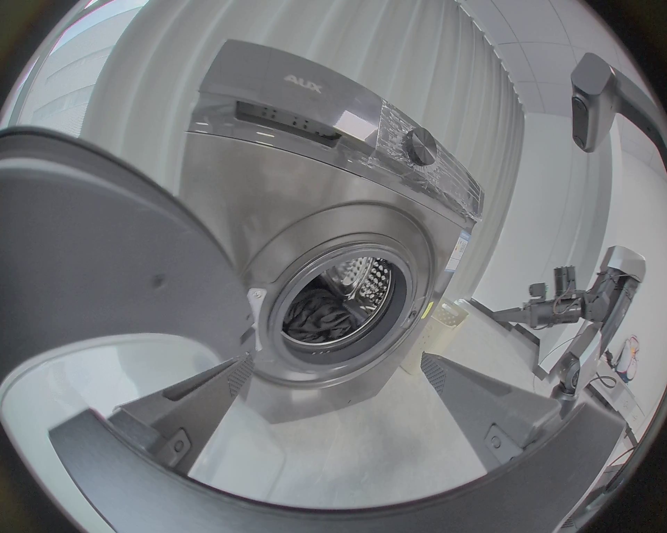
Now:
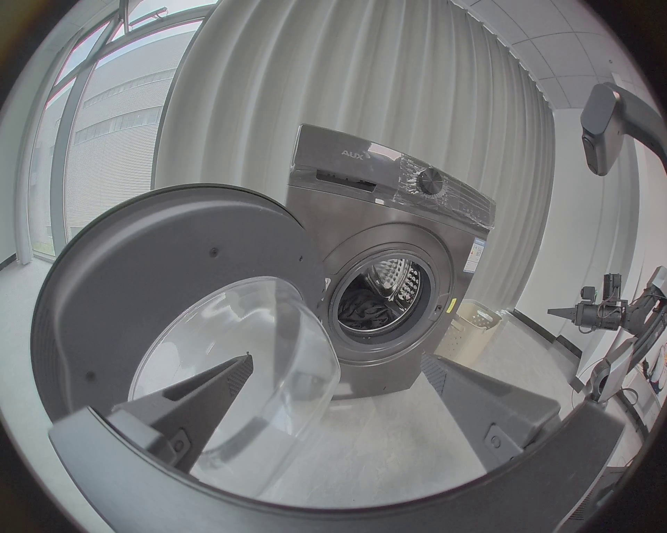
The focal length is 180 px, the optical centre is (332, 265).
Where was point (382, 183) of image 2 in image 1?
[352, 135]
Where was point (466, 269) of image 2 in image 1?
[447, 267]
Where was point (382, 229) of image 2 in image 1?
[348, 211]
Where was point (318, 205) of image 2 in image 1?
[238, 165]
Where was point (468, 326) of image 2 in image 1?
[437, 325]
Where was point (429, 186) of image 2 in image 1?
[420, 151]
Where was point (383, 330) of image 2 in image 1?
[345, 342]
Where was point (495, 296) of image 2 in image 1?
[454, 286]
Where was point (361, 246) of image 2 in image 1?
[313, 238]
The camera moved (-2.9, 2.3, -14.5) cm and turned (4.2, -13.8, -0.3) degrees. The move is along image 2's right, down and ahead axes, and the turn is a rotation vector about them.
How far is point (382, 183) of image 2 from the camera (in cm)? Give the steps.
Same point in image 1: (352, 135)
Lens distortion: too large to triangulate
Depth ≈ 32.5 cm
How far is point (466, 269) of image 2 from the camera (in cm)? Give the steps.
Same point in image 1: (447, 267)
Lens distortion: too large to triangulate
Depth ≈ 46.5 cm
